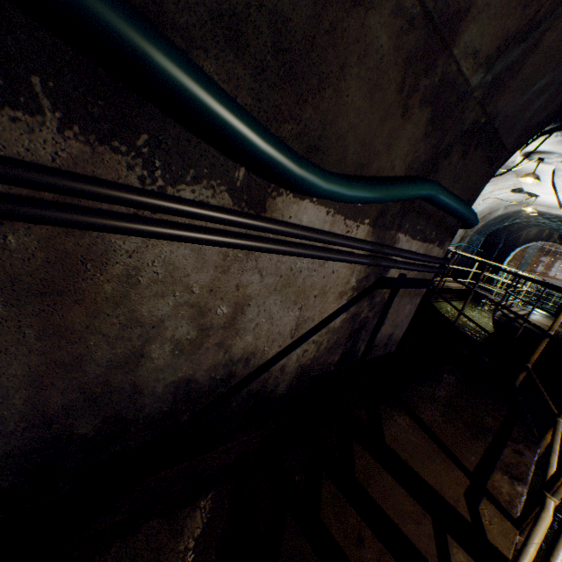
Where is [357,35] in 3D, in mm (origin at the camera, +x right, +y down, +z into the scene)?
(317, -1013, 1160)

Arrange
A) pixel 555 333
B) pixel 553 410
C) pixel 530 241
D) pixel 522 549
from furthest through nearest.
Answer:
pixel 530 241
pixel 555 333
pixel 553 410
pixel 522 549

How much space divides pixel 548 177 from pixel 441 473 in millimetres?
9219

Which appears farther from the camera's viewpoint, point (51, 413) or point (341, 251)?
point (341, 251)

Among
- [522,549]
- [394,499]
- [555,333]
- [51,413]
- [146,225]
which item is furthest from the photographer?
[555,333]

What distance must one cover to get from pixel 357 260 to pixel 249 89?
1129mm

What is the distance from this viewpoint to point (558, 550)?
39.7 inches

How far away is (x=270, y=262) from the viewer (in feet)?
4.88

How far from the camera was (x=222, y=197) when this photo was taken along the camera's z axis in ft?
3.80

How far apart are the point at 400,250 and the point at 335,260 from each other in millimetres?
774

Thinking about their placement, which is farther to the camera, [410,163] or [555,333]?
[555,333]

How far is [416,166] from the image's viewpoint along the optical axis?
74.2 inches

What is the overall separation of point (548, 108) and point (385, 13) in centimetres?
217

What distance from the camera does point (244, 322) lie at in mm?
1567

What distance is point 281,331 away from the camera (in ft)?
5.94

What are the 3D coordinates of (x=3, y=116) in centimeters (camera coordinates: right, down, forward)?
(-70, -41, 71)

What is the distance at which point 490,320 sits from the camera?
1185 centimetres

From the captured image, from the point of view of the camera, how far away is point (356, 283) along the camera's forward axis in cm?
211

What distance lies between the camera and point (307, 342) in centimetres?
206

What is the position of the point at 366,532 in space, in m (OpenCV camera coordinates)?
(0.49, 1.45, 1.62)

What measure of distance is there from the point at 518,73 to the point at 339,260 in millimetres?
1768

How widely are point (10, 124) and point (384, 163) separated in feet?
5.39

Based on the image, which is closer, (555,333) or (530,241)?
(555,333)
